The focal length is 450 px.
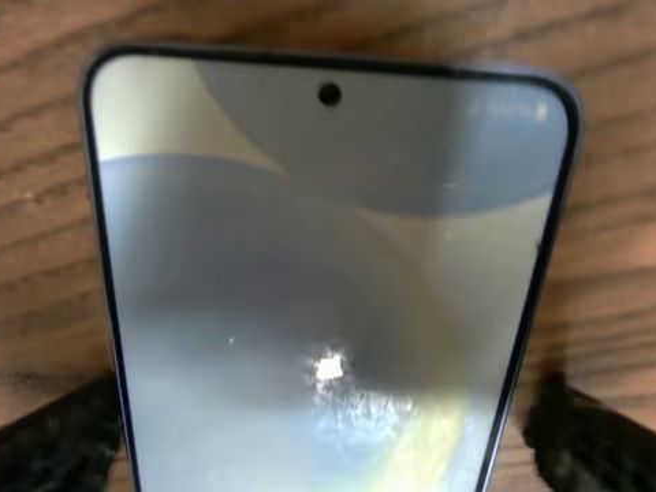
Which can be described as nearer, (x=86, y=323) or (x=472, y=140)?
(x=472, y=140)

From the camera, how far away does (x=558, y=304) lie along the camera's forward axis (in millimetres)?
85

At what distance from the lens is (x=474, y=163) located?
0.066 meters

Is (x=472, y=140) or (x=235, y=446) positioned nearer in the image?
(x=472, y=140)

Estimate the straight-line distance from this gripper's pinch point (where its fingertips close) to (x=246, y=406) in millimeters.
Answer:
18

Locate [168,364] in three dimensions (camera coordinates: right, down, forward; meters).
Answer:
(-0.030, 0.022, 0.083)

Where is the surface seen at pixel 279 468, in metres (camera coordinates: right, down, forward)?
(-0.010, 0.047, 0.093)

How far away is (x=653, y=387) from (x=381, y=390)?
5.9 cm

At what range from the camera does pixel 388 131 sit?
65 millimetres

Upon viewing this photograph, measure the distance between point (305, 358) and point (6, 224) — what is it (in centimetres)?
6.0

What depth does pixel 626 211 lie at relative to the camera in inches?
3.06

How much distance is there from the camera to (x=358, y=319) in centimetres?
7.8

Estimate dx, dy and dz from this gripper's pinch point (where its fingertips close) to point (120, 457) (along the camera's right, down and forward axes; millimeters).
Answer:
(-48, 15, 7)

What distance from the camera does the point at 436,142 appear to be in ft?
0.214

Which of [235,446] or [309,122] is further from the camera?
[235,446]

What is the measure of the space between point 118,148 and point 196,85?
0.052 feet

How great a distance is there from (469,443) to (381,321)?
0.035 meters

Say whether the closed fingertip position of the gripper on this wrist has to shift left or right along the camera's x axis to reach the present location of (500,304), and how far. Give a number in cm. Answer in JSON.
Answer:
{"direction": "right", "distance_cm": 3.0}

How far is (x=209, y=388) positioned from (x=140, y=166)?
44 millimetres

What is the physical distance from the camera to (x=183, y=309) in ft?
0.255

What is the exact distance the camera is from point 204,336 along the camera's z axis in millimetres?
80

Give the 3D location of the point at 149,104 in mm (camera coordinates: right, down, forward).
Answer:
(-26, -21, 65)

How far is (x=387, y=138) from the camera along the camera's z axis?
0.214 feet
